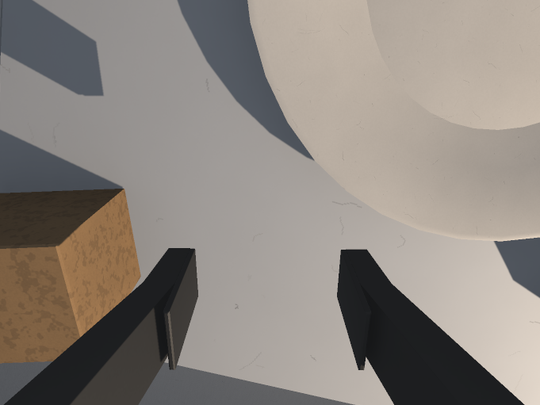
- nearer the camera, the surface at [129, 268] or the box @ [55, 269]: the box @ [55, 269]
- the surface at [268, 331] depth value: 22.5 cm
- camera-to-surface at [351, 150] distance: 16.9 cm
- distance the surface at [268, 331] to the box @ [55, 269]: 13.0 cm
